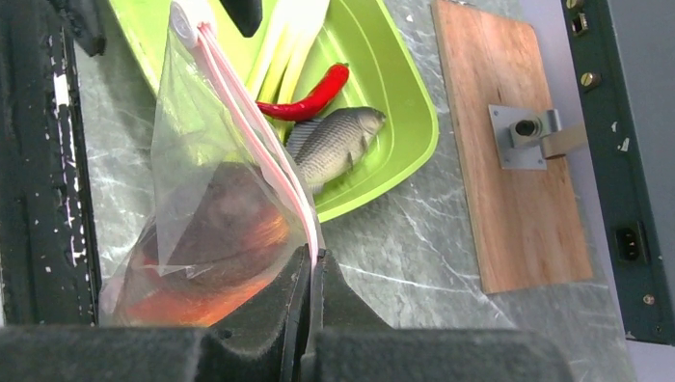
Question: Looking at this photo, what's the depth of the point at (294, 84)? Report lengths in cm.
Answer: 46 centimeters

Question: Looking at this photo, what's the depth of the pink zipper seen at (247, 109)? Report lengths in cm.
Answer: 14 centimeters

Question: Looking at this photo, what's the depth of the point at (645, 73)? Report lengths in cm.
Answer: 32 centimeters

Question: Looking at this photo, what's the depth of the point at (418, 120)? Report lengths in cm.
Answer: 49 centimeters

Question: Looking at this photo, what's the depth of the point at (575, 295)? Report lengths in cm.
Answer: 63 centimeters

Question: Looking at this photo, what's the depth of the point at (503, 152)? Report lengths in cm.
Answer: 61 centimeters

